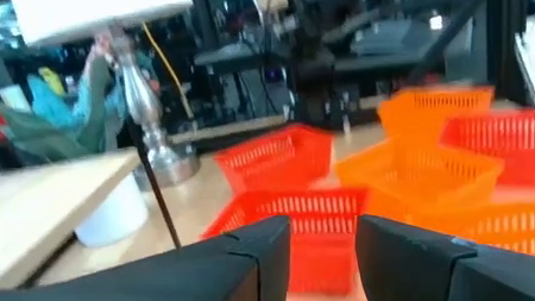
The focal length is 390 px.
<question>Give the straight-line distance between the red basket at [530, 152] and the tool tip.
A: 852 millimeters B: 401 millimeters C: 1808 millimeters D: 189 millimeters</question>
<answer>B: 401 millimeters</answer>
